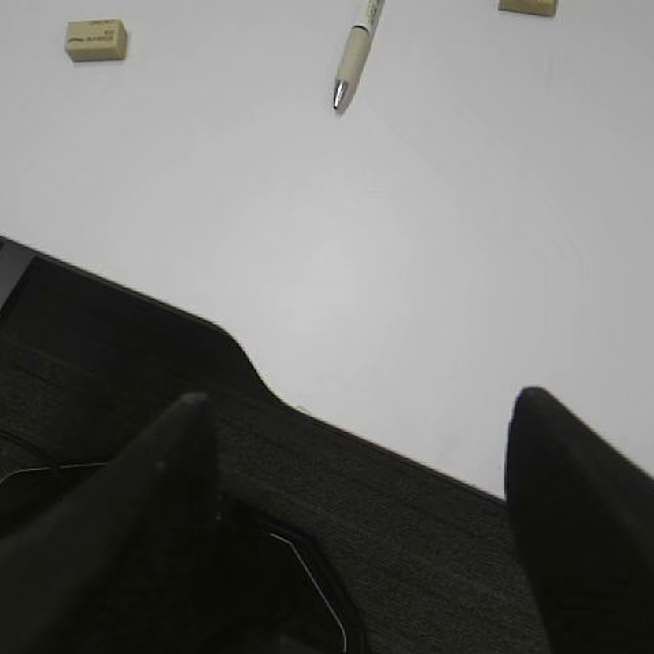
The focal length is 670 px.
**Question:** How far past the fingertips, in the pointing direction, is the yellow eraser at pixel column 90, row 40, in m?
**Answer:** 0.33 m along the approach axis.

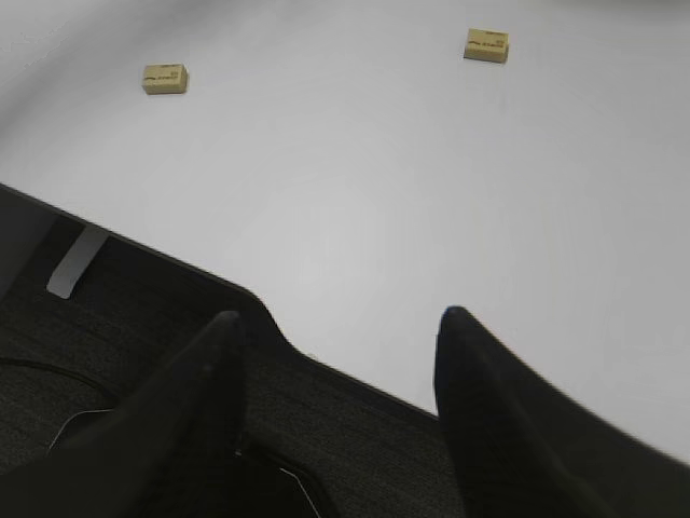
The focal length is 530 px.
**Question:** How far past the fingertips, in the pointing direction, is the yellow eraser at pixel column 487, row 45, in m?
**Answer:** 0.34 m along the approach axis.

